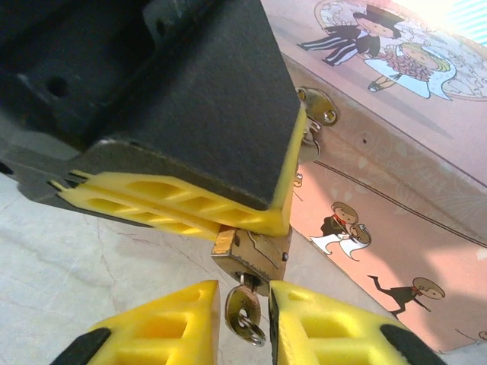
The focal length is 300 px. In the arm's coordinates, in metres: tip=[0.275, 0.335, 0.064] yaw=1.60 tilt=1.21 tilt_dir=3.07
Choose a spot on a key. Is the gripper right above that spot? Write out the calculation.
Key: at (243, 308)
Going straight down, the gripper lands at: (244, 296)
Error right in the picture ≈ 0.000 m
Error up in the picture ≈ -0.005 m
Picture right, in the arm's axes = (cos(yaw), sin(yaw)) = (cos(1.60), sin(1.60)) = (-0.029, 1.000)
Picture up, in the arm's axes = (-sin(yaw), cos(yaw)) = (-1.000, -0.029)
Move = error right × picture right + error up × picture up = 0.000 × (-0.029, 1.000) + (-0.005) × (-1.000, -0.029) = (0.005, 0.000) m
Goal = tip + move = (0.275, 0.335) + (0.005, 0.000) = (0.280, 0.335) m
Length of the move = √(0.005² + 0.000²) = 0.005 m
Lined up (within 0.02 m)? 0.005 < 0.02, so yes
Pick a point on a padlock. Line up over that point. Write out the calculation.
Padlock: at (251, 255)
Going straight down, the gripper lands at: (244, 296)
Error right in the picture ≈ -0.002 m
Error up in the picture ≈ 0.005 m
Picture right, in the arm's axes = (cos(yaw), sin(yaw)) = (cos(1.60), sin(1.60)) = (-0.029, 1.000)
Picture up, in the arm's axes = (-sin(yaw), cos(yaw)) = (-1.000, -0.029)
Move = error right × picture right + error up × picture up = -0.002 × (-0.029, 1.000) + 0.005 × (-1.000, -0.029) = (-0.005, -0.002) m
Goal = tip + move = (0.275, 0.335) + (-0.005, -0.002) = (0.270, 0.333) m
Length of the move = √((-0.005)² + (-0.002)²) = 0.005 m
Lined up already (within 0.02 m)? 0.005 < 0.02, so yes
